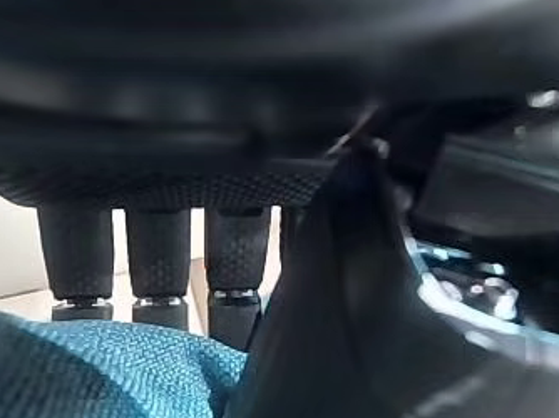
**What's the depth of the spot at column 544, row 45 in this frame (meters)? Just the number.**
0.060

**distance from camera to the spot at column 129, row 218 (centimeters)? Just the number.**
12.7

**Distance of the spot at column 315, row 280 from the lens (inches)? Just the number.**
2.8

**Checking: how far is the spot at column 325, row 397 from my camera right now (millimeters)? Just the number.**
67

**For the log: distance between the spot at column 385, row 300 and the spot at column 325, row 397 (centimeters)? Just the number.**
1.6

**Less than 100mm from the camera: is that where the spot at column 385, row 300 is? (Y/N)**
Y

